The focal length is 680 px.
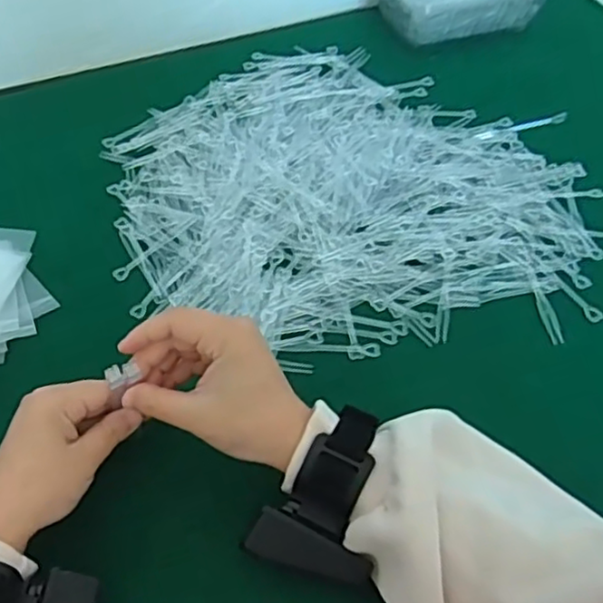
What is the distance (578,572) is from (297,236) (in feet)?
1.047

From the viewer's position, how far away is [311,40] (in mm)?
759

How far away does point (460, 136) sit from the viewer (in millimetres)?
668

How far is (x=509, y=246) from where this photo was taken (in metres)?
0.588

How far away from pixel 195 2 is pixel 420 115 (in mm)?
256

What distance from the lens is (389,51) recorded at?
761 millimetres

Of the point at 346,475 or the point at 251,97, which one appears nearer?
the point at 346,475

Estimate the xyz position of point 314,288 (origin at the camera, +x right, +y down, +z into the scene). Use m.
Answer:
(0.006, -0.007, 0.536)

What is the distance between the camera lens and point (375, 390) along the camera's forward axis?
0.504 metres

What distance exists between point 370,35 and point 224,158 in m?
0.254

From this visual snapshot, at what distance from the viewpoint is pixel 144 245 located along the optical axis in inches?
21.94

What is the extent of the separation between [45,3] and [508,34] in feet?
1.511

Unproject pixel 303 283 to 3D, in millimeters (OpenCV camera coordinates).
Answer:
(-3, -11, 539)

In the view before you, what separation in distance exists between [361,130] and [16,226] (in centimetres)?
31.9

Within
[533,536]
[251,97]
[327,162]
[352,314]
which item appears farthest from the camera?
[251,97]

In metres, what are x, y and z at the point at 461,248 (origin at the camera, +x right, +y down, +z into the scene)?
(0.118, -0.036, 0.580)

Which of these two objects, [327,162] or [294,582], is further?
[327,162]

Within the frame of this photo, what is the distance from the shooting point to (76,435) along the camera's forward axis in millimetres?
383

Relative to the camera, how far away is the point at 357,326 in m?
0.527

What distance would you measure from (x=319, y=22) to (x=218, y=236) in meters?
0.328

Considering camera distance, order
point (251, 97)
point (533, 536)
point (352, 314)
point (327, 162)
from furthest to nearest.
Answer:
point (251, 97) → point (327, 162) → point (352, 314) → point (533, 536)

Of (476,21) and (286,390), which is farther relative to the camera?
(476,21)

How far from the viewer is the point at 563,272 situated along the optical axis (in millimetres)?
580
